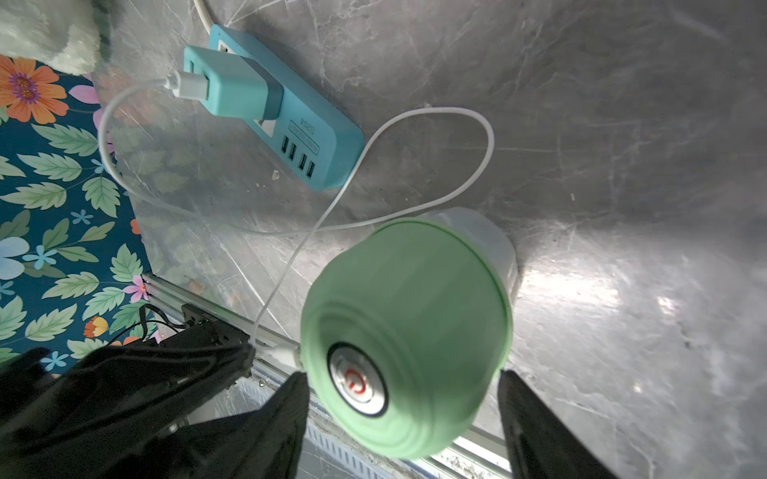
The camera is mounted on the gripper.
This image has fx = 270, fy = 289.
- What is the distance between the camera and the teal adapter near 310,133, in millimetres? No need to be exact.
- 194 mm.
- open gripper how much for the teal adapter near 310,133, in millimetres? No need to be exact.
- 56 mm.
